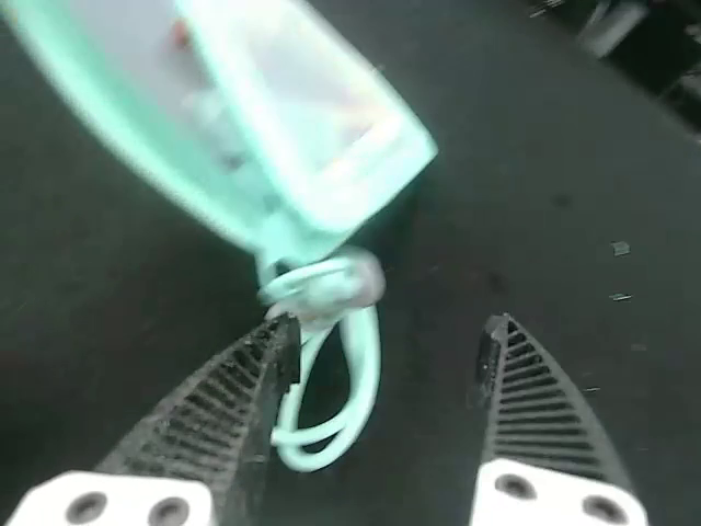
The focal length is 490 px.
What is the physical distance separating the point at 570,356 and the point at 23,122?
0.891ft

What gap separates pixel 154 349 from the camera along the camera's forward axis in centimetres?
18.9

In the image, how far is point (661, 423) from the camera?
0.759 feet

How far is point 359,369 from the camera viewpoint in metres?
0.204

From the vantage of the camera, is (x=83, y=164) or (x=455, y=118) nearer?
(x=83, y=164)

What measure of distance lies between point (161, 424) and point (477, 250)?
19.2 centimetres

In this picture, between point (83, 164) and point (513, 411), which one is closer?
point (513, 411)

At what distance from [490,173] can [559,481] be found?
0.727ft

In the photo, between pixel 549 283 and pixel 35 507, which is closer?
pixel 35 507

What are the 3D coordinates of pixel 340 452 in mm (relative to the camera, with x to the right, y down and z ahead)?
(-6, 72, 190)

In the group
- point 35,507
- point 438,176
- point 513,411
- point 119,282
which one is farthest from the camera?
point 438,176

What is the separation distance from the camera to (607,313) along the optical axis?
0.253 meters

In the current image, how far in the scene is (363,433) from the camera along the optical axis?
195 mm

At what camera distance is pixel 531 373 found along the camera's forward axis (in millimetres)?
108

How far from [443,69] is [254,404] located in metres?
0.269

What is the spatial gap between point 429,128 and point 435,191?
0.144ft

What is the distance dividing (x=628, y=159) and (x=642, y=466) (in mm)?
189

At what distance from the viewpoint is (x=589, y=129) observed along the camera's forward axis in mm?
319

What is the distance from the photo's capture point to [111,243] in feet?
0.668

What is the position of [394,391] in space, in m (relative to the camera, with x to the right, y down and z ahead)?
(0.016, 0.054, 0.206)

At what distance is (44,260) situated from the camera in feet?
0.636

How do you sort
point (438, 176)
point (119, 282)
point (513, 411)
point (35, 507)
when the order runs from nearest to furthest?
point (35, 507) → point (513, 411) → point (119, 282) → point (438, 176)

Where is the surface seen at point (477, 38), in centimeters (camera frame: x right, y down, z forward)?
(8.0, -15.0, 33.2)
